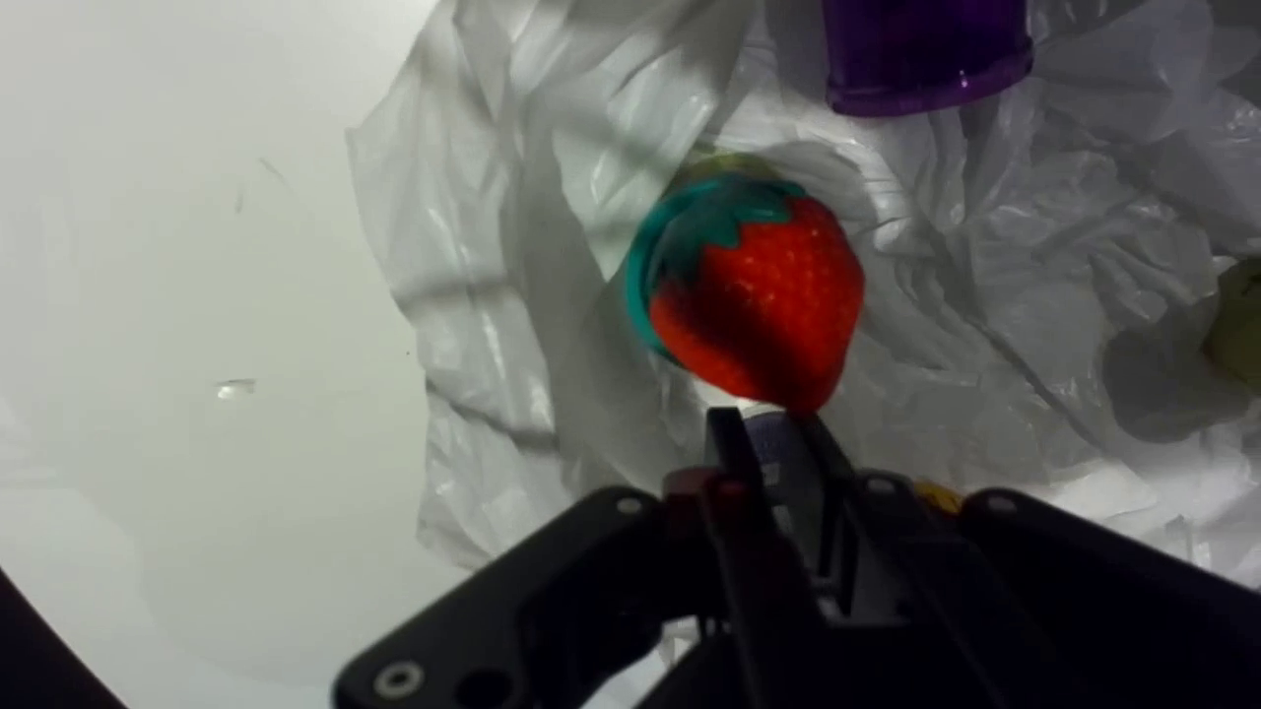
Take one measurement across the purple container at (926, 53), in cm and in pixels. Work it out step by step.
Actual span: about 4.5 cm
Edges: (827, 59), (1032, 59)
Apparent span = 1032 - 827 = 205 px
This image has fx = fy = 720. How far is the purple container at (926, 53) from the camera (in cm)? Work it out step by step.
Depth = focal length * actual span / apparent span = 720 * 4.5 / 205 = 15.8 cm
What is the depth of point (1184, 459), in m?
0.236
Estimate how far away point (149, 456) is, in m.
0.281
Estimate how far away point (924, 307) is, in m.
0.216
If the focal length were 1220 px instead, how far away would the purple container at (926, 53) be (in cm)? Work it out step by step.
Depth = focal length * actual span / apparent span = 1220 * 4.5 / 205 = 26.8 cm
